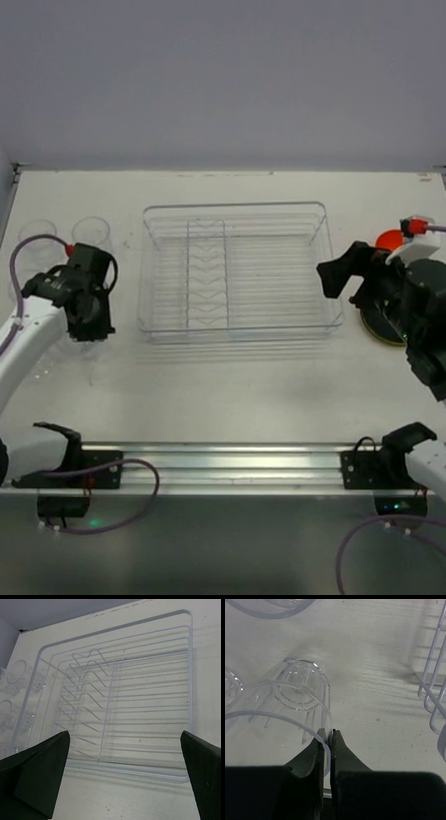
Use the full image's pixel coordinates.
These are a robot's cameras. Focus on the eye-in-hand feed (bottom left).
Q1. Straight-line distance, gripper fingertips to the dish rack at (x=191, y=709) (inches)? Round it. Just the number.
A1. 11

